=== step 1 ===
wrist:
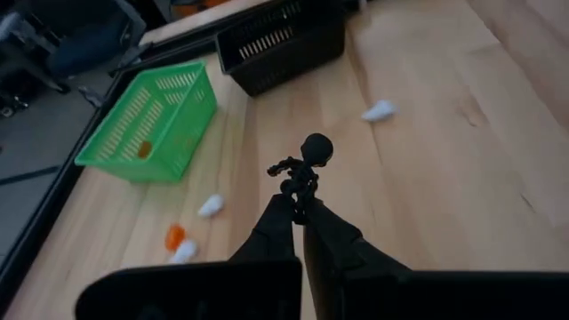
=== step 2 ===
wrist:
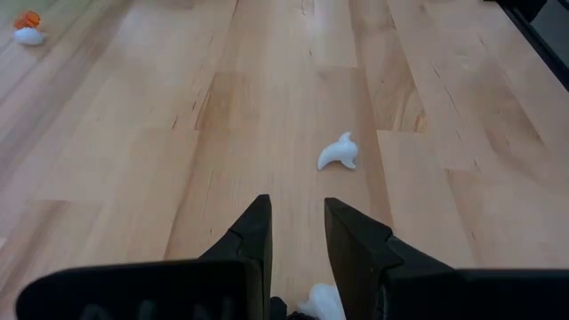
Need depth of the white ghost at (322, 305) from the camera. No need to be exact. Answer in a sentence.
The camera is 15cm from the white ghost at (322, 305).
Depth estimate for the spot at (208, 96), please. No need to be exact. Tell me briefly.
Roughly 24cm.
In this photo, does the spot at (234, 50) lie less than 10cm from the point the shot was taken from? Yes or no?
no
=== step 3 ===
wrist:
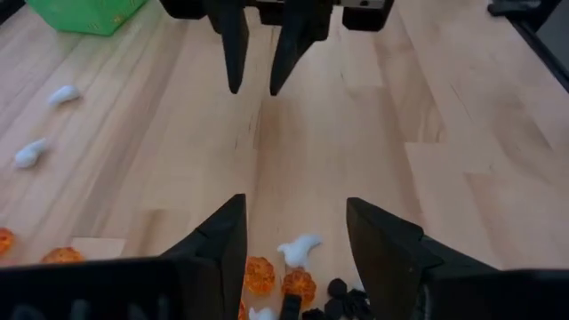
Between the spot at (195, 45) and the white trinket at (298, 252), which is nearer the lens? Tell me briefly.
the white trinket at (298, 252)
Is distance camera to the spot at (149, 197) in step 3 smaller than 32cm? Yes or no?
yes
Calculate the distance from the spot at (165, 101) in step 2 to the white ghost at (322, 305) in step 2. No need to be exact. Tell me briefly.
Around 19cm, point to point.
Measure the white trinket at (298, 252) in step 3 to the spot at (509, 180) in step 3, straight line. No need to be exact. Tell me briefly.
Around 20cm.
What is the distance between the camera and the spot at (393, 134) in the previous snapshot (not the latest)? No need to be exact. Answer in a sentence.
I'd say 23cm.
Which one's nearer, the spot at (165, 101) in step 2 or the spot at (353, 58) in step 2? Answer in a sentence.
Pretty sure it's the spot at (165, 101) in step 2.
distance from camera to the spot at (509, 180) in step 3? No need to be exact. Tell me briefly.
Roughly 25cm from the viewpoint.
